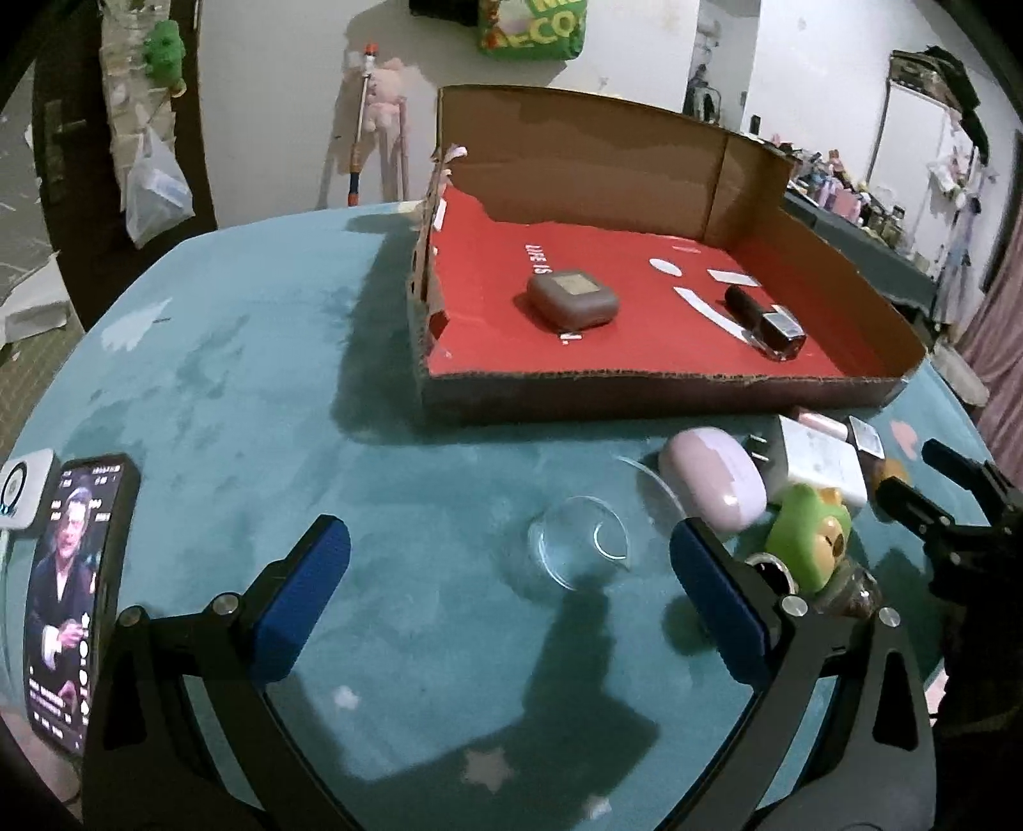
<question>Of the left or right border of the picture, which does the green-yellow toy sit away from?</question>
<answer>Left</answer>
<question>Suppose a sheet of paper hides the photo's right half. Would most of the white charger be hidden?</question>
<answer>Yes</answer>
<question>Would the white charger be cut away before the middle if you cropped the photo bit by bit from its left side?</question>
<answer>No</answer>
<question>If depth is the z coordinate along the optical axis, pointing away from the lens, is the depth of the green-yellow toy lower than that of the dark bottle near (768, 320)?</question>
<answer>Yes</answer>
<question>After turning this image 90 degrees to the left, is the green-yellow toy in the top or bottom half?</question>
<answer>Top</answer>
